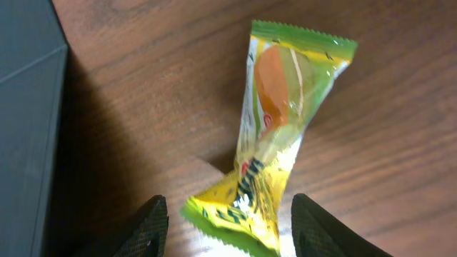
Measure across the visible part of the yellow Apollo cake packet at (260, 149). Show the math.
Physical size ≈ 12.4 cm
Endpoints: (226, 242), (306, 29)
Apparent size = √((306 - 226)² + (242 - 29)²) = 228 px
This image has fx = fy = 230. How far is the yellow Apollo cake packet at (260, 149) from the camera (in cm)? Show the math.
Depth = focal length × physical size / apparent size = 230 × 12.4 / 228 = 12.5 cm
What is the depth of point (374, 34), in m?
0.128
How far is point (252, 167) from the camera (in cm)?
10.9
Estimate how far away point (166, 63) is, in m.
0.153
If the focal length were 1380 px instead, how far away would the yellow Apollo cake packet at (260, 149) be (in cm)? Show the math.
Depth = focal length × physical size / apparent size = 1380 × 12.4 / 228 = 75.1 cm
